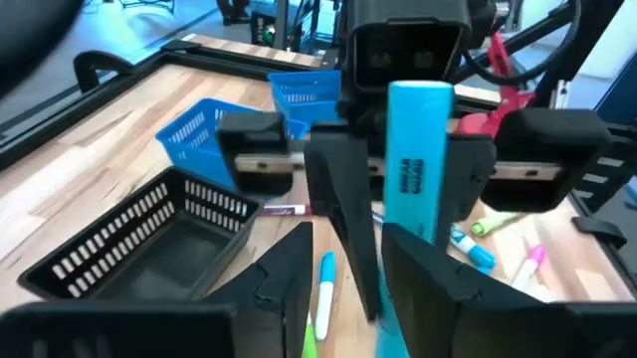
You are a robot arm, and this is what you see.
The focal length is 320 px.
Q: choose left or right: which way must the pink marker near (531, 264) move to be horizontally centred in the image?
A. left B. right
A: A. left
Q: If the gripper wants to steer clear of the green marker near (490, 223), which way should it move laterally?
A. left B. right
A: A. left
